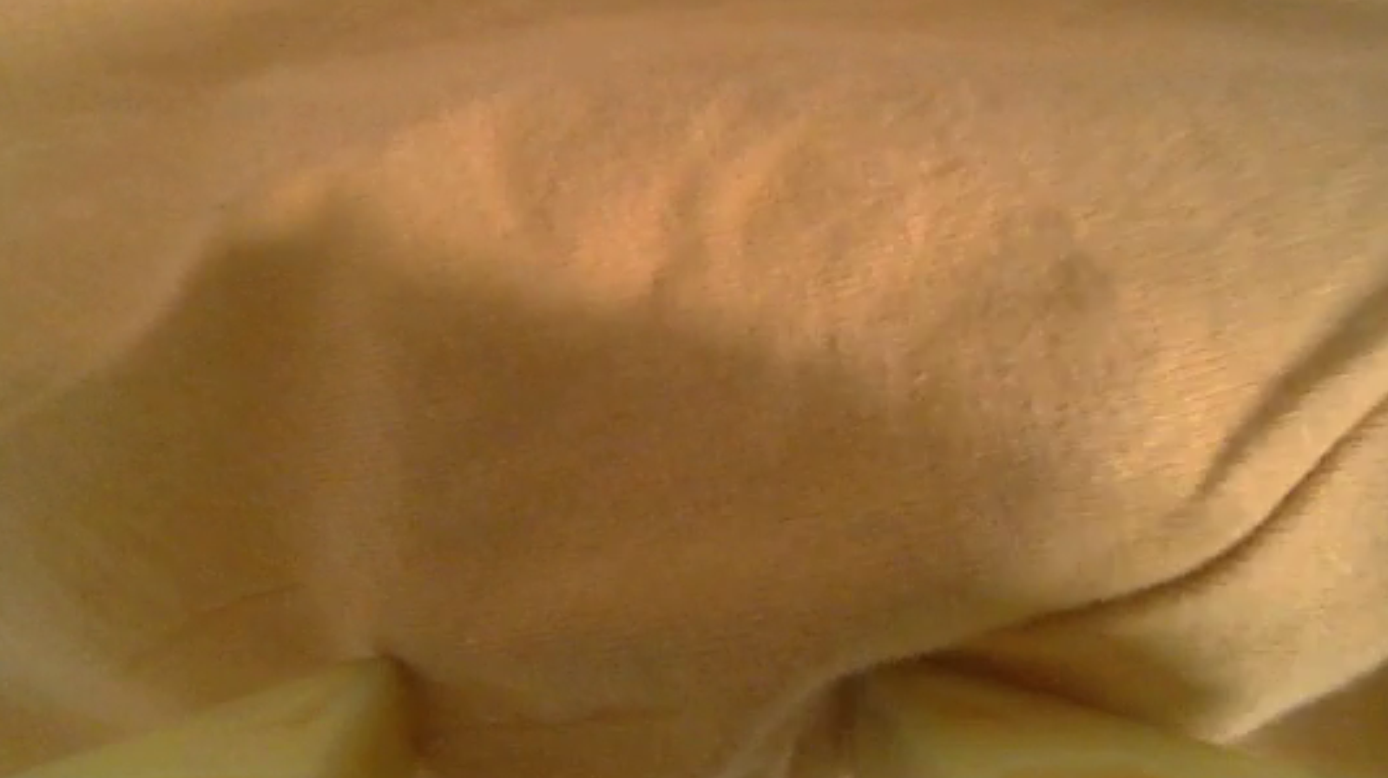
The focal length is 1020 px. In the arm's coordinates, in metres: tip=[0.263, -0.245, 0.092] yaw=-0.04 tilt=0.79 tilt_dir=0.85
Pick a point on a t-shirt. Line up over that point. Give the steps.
T-shirt: pixel (628, 225)
Where the gripper would land: (630, 700)
Gap right in the picture: about -0.012 m
Gap up in the picture: about 0.040 m
Picture right, in the arm's axes = (cos(yaw), sin(yaw)) = (cos(-0.04), sin(-0.04)) = (0.999, -0.040)
Picture up, in the arm's axes = (-sin(yaw), cos(yaw)) = (0.040, 0.999)
Move = gap right * picture right + gap up * picture up = -0.012 * (0.999, -0.040) + 0.040 * (0.040, 0.999) = (-0.010, 0.040) m
Goal = tip + move = (0.263, -0.245) + (-0.010, 0.040) = (0.253, -0.205) m
Distance to move = sqrt((-0.010)^2 + 0.040^2) = 0.041 m
Already lined up (within 0.02 m)? 0.041 >= 0.02, so no
